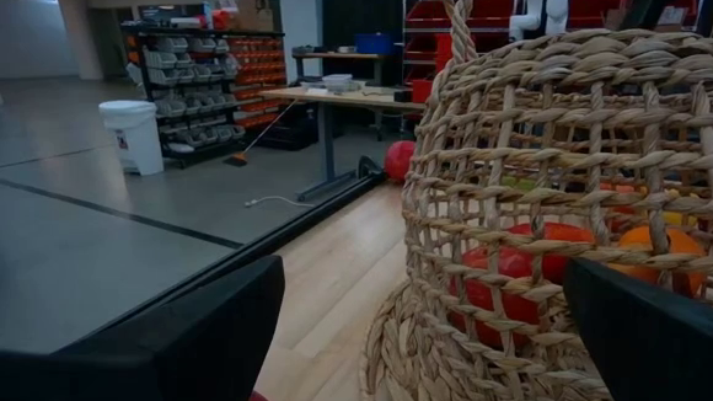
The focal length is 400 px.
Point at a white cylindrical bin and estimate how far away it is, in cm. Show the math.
Location: (129, 115)
Edge pixels: (126, 101), (136, 171)
Size in pixels = √((136 - 126)² + (171 - 101)²) = 71 px
True size ≈ 51.1 cm
Depth = focal length × true size / size in pixels = 400 × 51.1 / 71 = 287.9 cm
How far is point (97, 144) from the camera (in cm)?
355.5
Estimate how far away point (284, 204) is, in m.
2.650
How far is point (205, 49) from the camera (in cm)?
337.8
